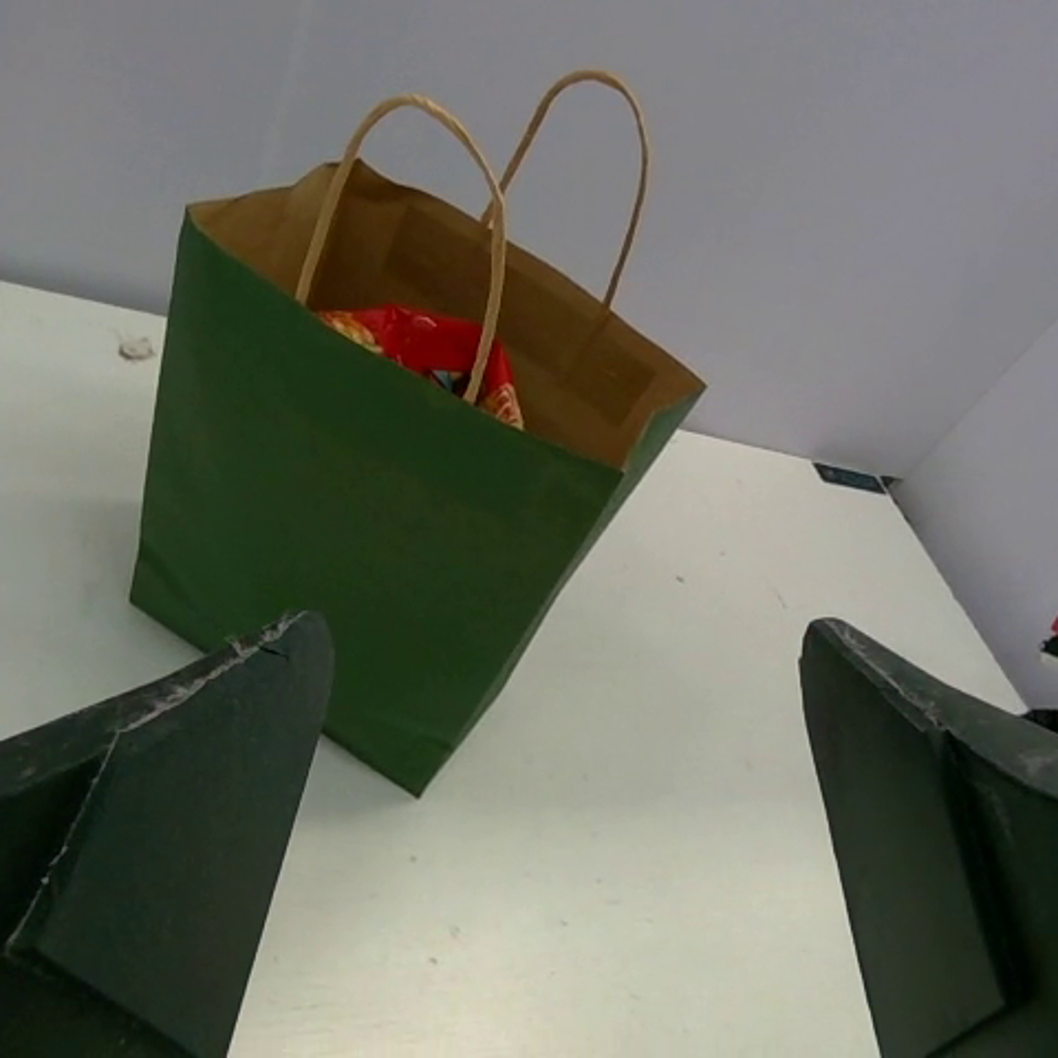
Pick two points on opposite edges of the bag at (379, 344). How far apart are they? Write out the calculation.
Real span ~ 20.5 cm
Edge pixels: (186, 214), (617, 506)
Span in pixels = sqrt((617 - 186)**2 + (506 - 214)**2) = 521 px
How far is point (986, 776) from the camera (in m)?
0.080
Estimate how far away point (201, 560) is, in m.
0.455
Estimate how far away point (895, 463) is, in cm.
109.0
